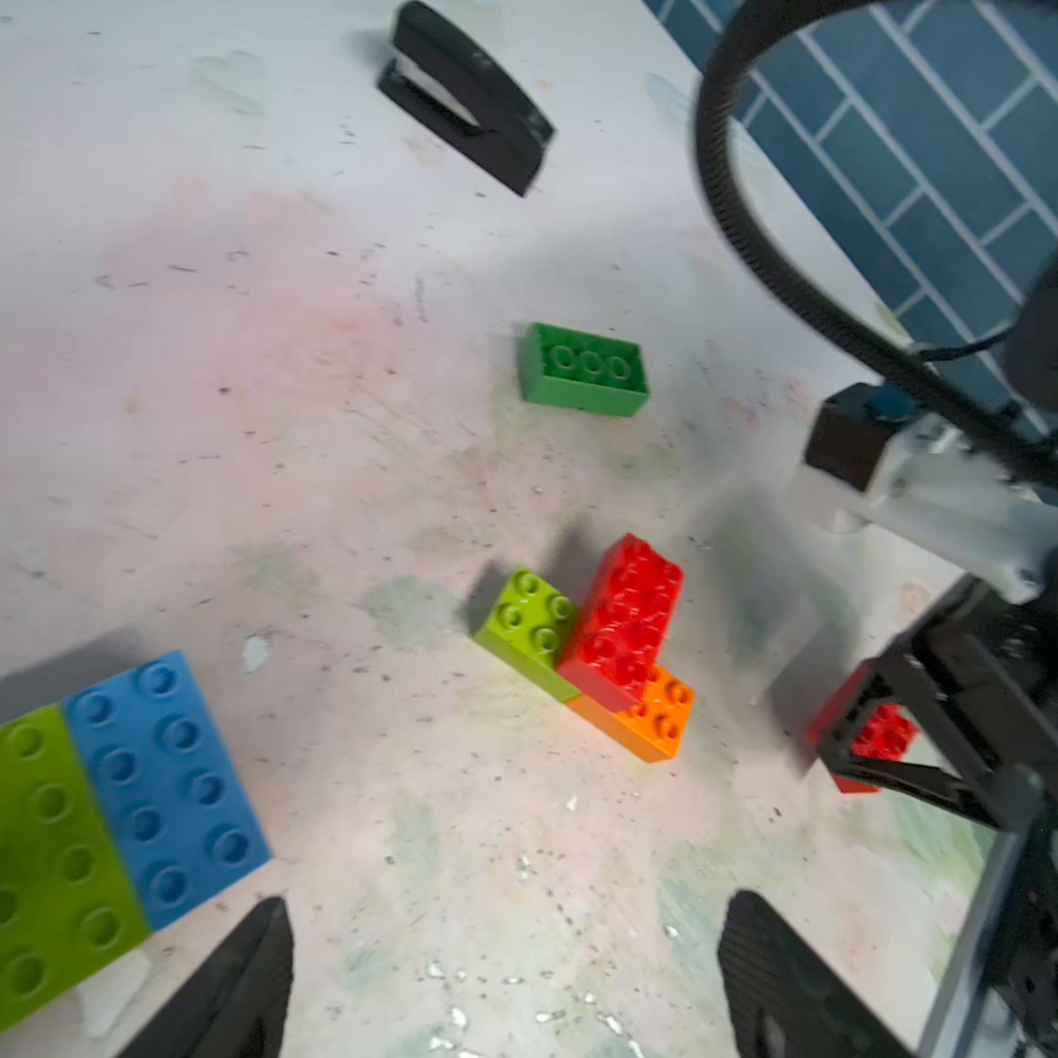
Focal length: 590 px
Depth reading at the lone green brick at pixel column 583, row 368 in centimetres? It's 30 centimetres away.
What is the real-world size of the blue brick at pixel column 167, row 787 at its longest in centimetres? It comes to about 6 centimetres.
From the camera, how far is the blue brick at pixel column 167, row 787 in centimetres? Roughly 16 centimetres from the viewpoint.
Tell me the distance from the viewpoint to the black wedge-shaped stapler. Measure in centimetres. Approximately 32 centimetres.
